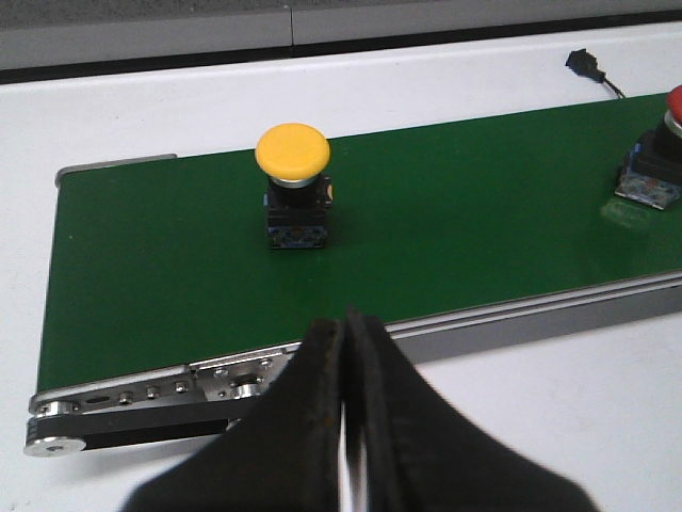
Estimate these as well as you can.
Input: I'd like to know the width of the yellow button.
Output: 1.4 inches
